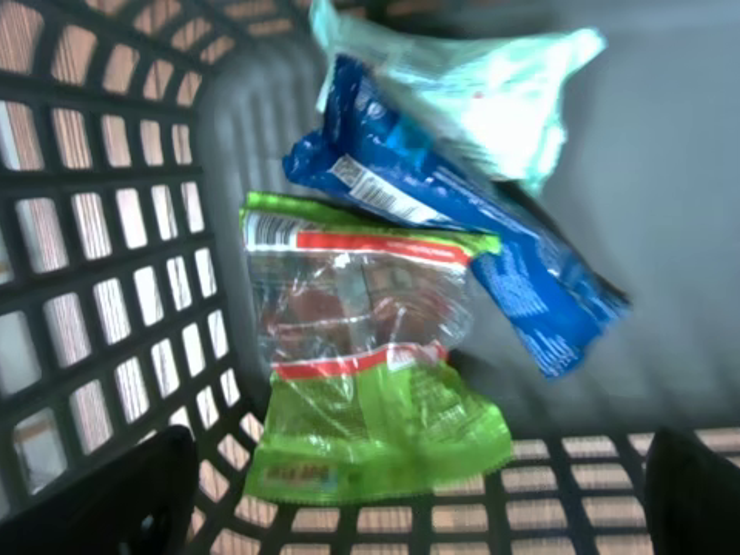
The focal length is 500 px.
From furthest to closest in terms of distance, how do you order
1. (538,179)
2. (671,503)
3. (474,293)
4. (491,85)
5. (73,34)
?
(474,293), (538,179), (491,85), (73,34), (671,503)

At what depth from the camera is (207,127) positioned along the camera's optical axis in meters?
0.279

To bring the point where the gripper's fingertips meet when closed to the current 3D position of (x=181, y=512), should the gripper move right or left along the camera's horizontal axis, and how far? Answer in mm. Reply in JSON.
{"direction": "left", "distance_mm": 41}

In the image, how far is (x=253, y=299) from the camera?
0.997ft

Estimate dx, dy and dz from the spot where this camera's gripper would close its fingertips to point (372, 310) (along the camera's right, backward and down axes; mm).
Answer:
(-6, -150, -18)

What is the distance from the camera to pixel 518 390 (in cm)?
29.1

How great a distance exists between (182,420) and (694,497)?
0.230 m

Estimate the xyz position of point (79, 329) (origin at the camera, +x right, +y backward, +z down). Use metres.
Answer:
(-0.107, -0.195, 0.019)

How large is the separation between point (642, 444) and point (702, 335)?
0.071 meters

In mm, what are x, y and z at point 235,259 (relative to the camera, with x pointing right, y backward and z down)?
(-77, -296, -10)

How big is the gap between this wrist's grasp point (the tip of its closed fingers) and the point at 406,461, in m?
0.164

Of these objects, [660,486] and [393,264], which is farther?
[393,264]

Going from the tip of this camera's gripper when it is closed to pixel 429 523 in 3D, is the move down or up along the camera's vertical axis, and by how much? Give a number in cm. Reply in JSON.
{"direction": "down", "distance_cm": 8.3}

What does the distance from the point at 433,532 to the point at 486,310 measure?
120mm

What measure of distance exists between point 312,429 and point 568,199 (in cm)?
18.2

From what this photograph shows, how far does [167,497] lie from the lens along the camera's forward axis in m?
0.088

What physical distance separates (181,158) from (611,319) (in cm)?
23.6

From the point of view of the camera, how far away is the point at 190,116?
10.44 inches

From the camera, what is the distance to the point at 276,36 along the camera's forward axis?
255 millimetres

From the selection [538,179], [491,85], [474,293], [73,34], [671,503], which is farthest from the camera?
[474,293]

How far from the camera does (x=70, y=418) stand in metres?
0.189

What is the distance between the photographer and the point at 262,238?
0.842ft

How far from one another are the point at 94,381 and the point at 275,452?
96mm

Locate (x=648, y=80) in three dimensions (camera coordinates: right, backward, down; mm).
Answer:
(144, -247, -102)

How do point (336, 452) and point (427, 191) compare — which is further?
point (336, 452)

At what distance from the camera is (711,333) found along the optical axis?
26.6 centimetres

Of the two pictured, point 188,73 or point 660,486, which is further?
point 188,73
